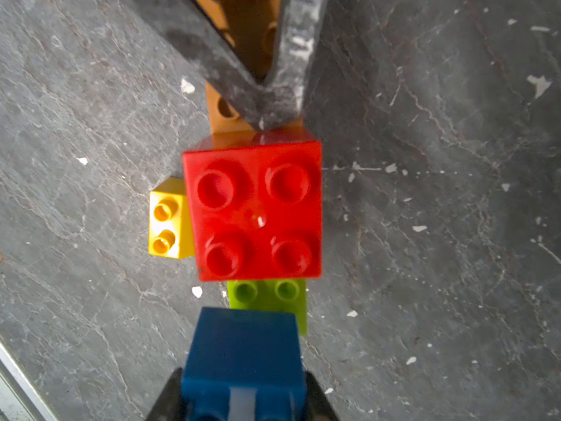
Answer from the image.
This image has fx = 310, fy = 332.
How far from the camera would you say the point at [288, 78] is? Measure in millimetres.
Around 87mm.
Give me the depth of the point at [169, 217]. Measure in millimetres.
The point at [169, 217] sits about 143mm away.
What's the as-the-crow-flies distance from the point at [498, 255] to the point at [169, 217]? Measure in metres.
That's roughly 0.18m.
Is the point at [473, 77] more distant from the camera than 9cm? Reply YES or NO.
YES.
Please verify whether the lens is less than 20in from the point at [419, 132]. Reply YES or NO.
YES.
